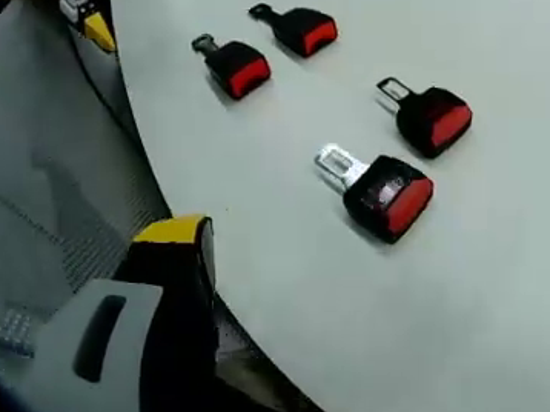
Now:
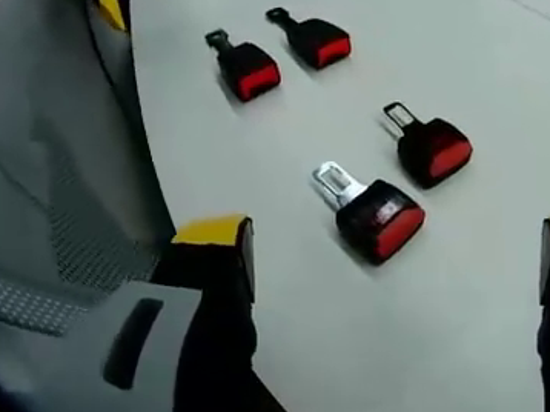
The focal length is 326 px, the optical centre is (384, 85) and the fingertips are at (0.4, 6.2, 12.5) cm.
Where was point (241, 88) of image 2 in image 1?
[233, 86]
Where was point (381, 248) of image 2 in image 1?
[393, 225]
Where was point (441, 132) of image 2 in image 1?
[438, 101]
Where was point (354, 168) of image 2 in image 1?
[355, 148]
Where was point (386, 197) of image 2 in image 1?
[391, 172]
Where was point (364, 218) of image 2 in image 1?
[372, 196]
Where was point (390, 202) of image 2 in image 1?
[397, 176]
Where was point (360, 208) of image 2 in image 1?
[366, 187]
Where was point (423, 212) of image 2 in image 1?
[431, 183]
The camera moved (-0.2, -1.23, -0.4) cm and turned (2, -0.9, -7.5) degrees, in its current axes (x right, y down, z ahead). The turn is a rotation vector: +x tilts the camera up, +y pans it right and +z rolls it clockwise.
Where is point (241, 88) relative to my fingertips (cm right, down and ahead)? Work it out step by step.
Match in image 1: (233, 86)
Lens distortion: too large to triangulate
Depth by eye ≈ 30.6 cm
Right of the camera ≈ -14.3 cm
Down from the camera ≈ 0.3 cm
From the fingertips = (right, down, depth) − fingertips = (-14.3, 0.3, 30.6) − (0.4, 6.2, 12.5) = (-14.7, -5.9, 18.1) cm
Between the fingers? no
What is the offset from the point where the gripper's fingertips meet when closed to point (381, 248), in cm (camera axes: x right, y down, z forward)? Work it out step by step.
Match in image 1: (393, 225)
Lens distortion: too large to triangulate
Depth by eye ≈ 20.1 cm
Right of the camera ≈ -0.2 cm
Down from the camera ≈ 11.0 cm
From the fingertips = (right, down, depth) − fingertips = (-0.2, 11.0, 20.1) − (0.4, 6.2, 12.5) = (-0.6, 4.8, 7.6) cm
Between the fingers? no
